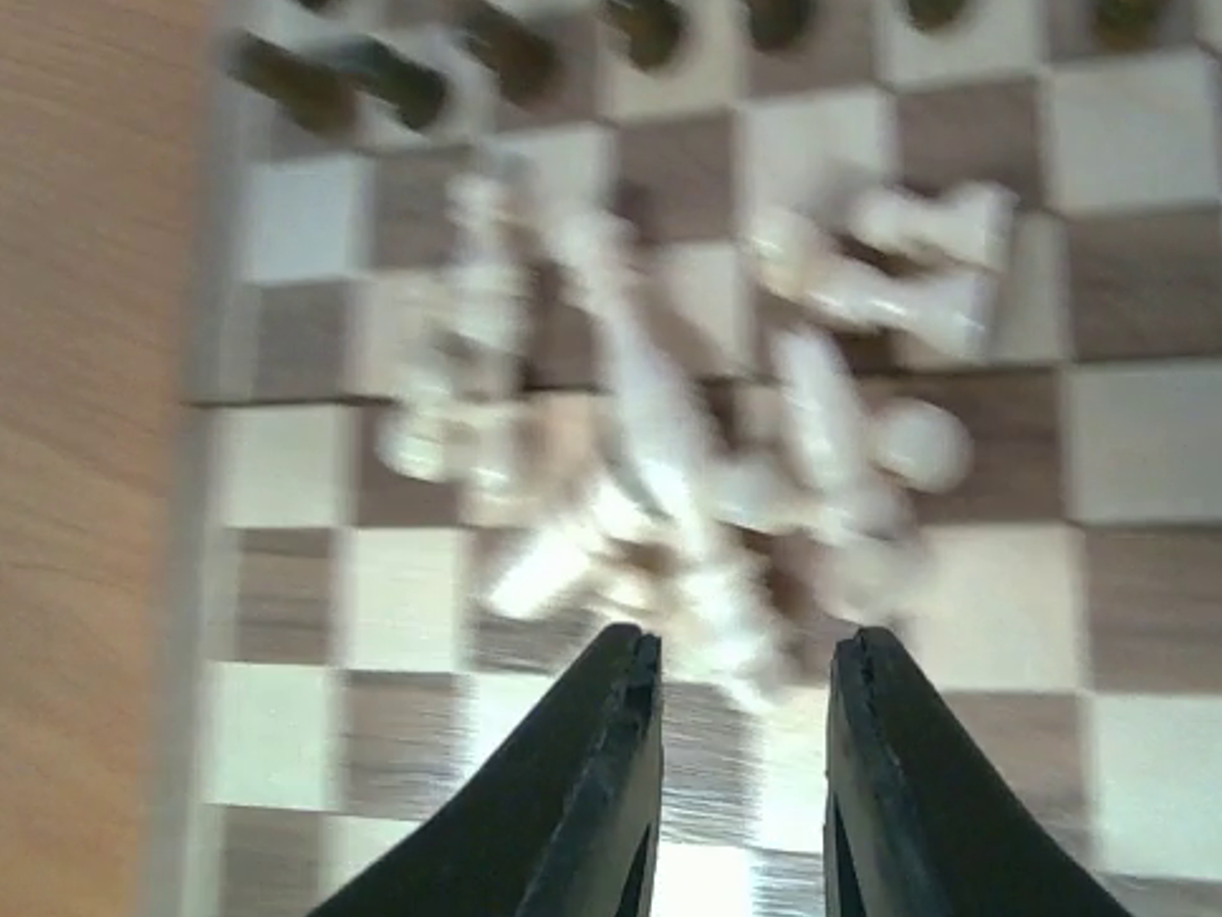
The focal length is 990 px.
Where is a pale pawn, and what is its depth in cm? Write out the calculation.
Pixel: (920, 438)
Edges: (877, 423), (967, 468)
Apparent size = √((967 - 877)² + (468 - 423)²) = 101 px
True size ≈ 1.9 cm
Distance from the camera = focal length × true size / apparent size = 990 × 1.9 / 101 = 18.6 cm
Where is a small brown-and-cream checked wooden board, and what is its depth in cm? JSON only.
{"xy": [1205, 612], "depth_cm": 17.0}
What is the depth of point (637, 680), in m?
0.078
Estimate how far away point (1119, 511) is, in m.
0.177
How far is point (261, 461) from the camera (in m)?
0.226
